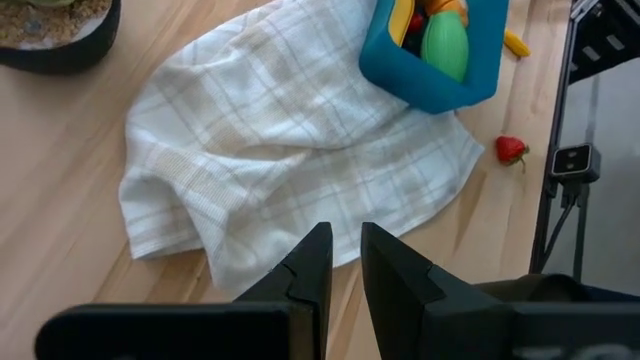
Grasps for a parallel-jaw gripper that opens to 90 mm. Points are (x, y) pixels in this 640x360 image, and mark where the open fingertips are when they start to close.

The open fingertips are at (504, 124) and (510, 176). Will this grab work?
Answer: Yes

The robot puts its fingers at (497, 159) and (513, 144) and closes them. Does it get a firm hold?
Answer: Yes

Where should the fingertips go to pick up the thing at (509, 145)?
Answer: [[490, 136], [520, 167]]

